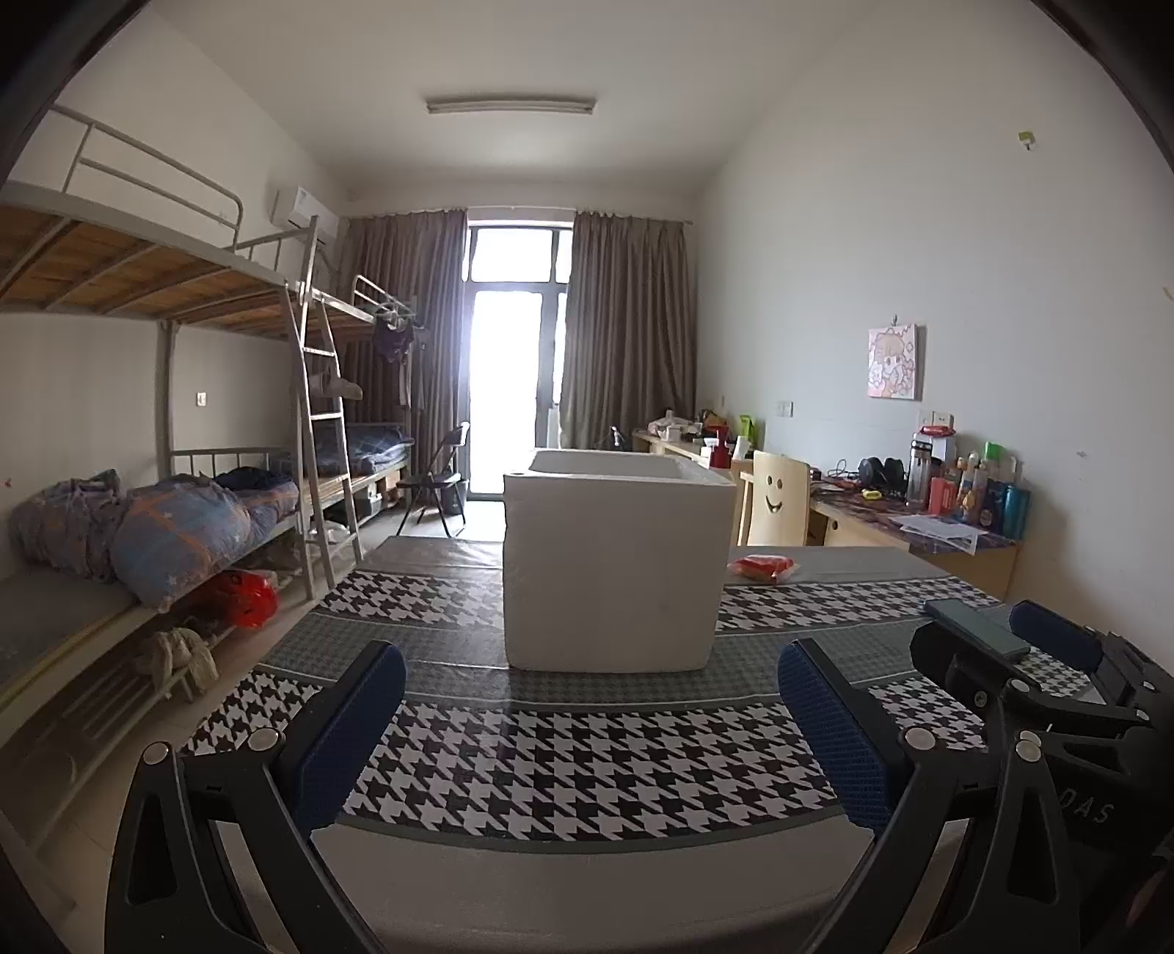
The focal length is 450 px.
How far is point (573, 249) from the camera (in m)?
3.574
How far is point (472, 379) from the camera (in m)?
3.865
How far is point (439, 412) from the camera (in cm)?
373.0
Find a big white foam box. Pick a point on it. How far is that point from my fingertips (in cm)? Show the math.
Where the fingertips would meet: at (589, 629), depth ≈ 13.1 cm
Big white foam box: at (617, 544), depth ≈ 32.5 cm
Forward = object depth - fingertip depth = 32.5 - 13.1 = 19.4 cm
Right of the fingertips ≈ 2.0 cm
Down from the fingertips ≈ -1.1 cm
Straight-line distance = sqrt(forward^2 + right^2 + down^2) = sqrt(19.4^2 + 2.0^2 + (-1.1)^2) = 19.5 cm
